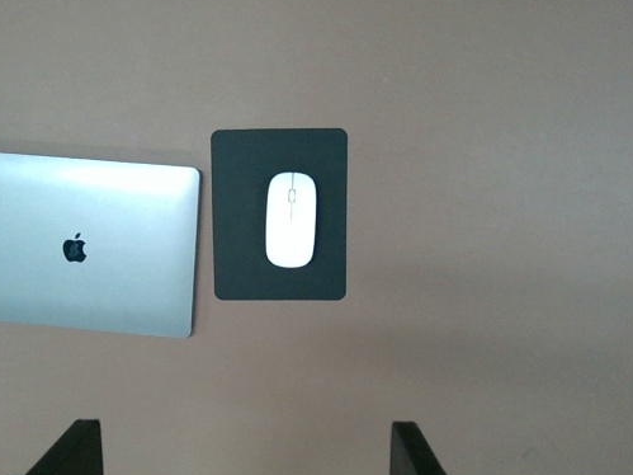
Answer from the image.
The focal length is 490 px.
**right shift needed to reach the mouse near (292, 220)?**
Yes

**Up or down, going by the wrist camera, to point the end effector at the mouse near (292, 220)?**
Up

